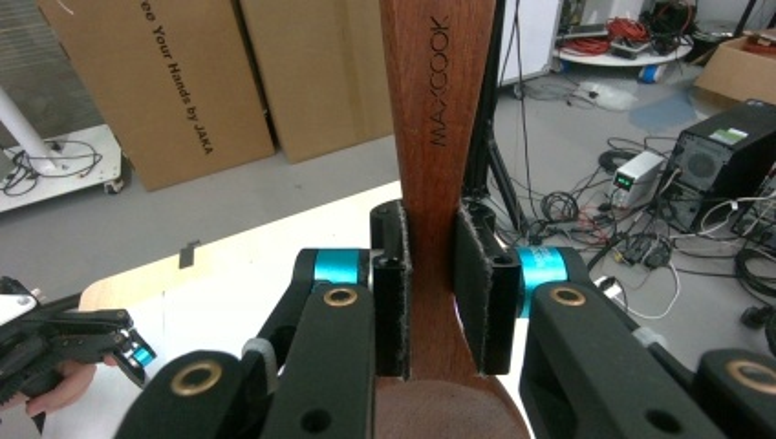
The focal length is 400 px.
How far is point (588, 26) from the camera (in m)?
2.43
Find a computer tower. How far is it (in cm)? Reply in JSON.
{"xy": [723, 156], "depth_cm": 119.9}
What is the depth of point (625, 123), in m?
2.02
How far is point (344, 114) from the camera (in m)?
1.96
